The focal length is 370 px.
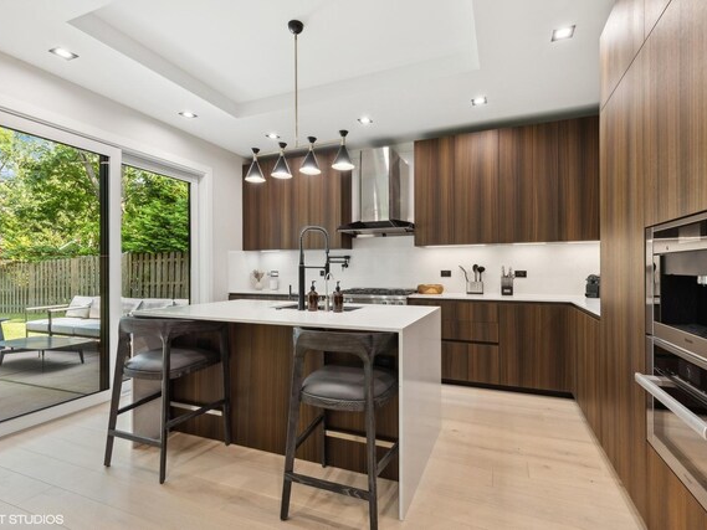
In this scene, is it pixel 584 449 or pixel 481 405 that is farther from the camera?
pixel 481 405

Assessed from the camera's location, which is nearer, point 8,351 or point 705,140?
point 705,140

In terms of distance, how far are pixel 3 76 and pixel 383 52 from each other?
8.77 feet

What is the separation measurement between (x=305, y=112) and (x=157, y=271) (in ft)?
7.39

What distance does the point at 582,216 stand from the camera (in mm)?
3362

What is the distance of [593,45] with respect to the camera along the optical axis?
2.40m

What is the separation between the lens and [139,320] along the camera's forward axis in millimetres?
2131

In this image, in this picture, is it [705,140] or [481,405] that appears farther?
[481,405]

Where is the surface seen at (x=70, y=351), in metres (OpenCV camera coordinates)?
(-2.36, 0.72, 3.11)

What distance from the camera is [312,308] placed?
2.41 metres

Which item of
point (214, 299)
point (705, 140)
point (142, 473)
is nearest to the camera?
point (705, 140)

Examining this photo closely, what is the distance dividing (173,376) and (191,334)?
42cm

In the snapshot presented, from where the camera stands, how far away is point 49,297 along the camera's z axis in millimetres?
2950

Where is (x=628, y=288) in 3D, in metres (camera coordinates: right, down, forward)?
(1.29, 0.11, 1.71)

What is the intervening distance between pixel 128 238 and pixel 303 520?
302 cm

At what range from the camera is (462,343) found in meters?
3.54

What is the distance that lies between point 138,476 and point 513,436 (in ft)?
7.73

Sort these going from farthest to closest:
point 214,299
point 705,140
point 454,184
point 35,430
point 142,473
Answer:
point 214,299 → point 454,184 → point 35,430 → point 142,473 → point 705,140

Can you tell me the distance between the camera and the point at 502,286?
149 inches

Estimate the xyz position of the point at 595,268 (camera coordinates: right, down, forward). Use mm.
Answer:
(2416, 36, 3636)

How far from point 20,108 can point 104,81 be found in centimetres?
60

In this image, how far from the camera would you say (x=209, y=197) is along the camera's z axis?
438 centimetres

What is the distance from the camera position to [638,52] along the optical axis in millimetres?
1578
